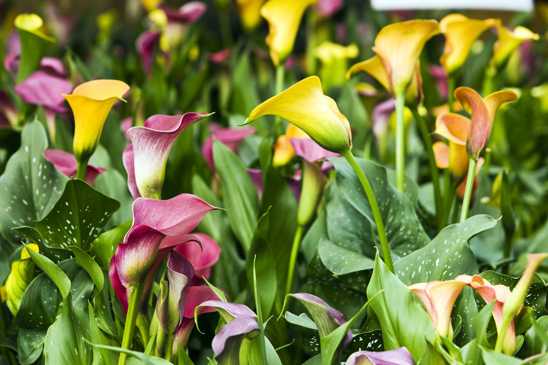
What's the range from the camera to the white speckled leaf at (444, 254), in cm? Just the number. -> 64.9
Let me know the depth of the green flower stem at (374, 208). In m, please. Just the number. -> 0.634
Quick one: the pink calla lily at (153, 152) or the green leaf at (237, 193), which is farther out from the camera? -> green leaf
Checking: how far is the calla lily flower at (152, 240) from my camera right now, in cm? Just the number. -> 57.8
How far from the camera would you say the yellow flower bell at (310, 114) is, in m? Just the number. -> 0.612
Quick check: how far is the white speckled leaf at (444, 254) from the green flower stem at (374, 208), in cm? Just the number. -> 7.5
